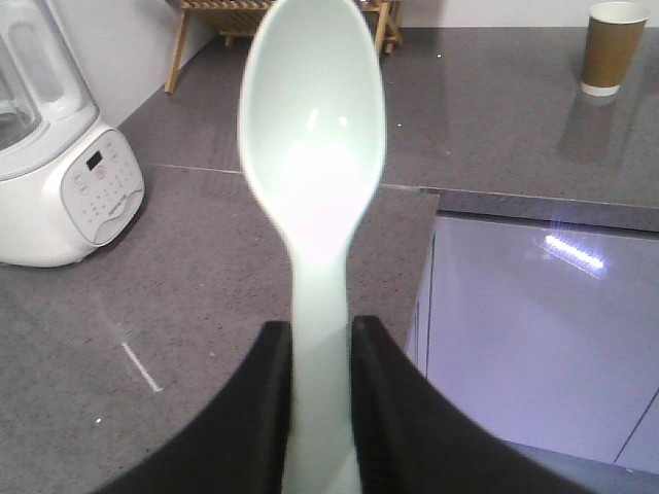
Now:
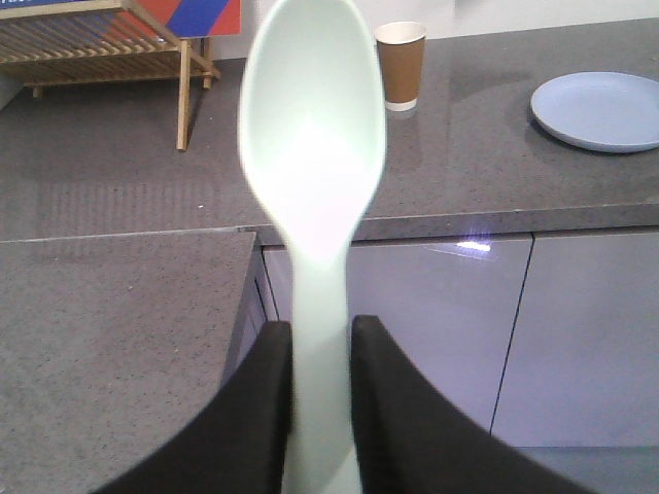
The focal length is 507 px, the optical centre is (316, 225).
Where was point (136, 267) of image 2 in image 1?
hidden
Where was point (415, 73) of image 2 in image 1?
[626, 57]
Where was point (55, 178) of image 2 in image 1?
hidden
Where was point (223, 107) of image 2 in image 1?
[404, 73]
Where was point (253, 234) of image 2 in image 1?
[437, 196]
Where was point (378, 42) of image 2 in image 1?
[592, 20]
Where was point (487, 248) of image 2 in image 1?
out of view
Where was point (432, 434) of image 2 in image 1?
on the gripper
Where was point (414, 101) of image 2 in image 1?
[616, 87]
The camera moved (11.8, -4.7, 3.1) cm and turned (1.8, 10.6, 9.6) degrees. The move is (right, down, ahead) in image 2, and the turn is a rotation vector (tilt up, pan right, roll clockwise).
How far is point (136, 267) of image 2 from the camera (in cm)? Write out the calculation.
In image 1: hidden, so can't triangulate
Depth ≈ 69.0 cm
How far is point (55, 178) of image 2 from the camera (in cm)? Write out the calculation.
In image 1: hidden, so can't triangulate
Depth ≈ 88.0 cm
